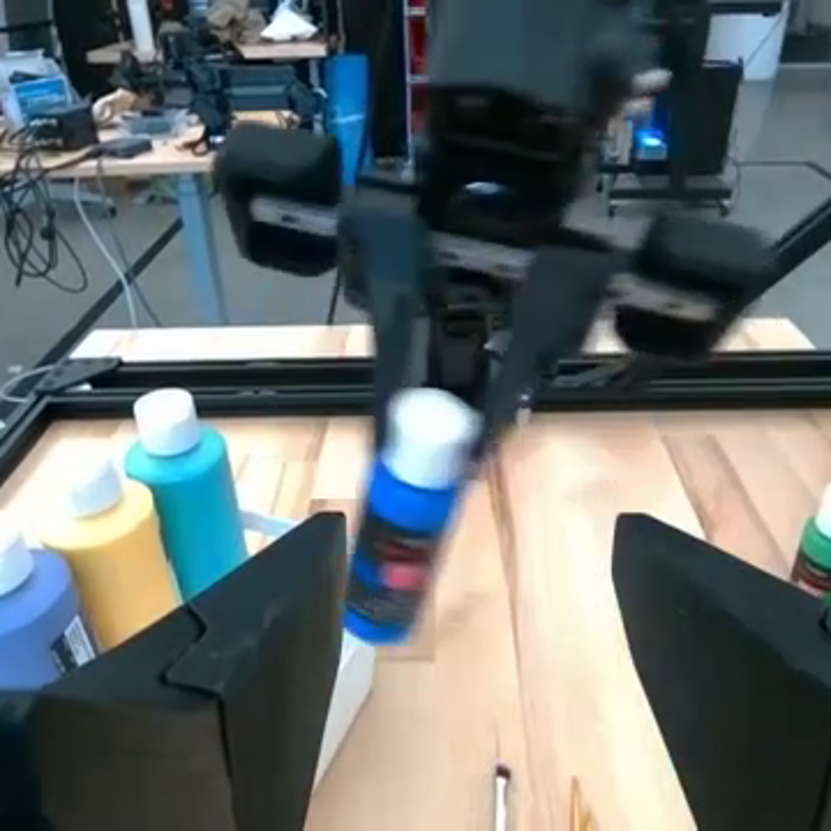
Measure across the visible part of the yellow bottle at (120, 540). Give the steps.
Physical size ≈ 3.9 cm
Edges: (71, 568), (158, 520)
Apparent size = √((158 - 71)² + (568 - 520)²) = 99 px
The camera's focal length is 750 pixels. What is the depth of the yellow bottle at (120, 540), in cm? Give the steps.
Depth = focal length × physical size / apparent size = 750 × 3.9 / 99 = 29.5 cm
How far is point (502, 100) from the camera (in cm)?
21.1
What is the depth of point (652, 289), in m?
0.254
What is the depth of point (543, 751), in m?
0.378
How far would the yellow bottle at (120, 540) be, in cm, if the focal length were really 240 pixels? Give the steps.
Depth = focal length × physical size / apparent size = 240 × 3.9 / 99 = 9.5 cm
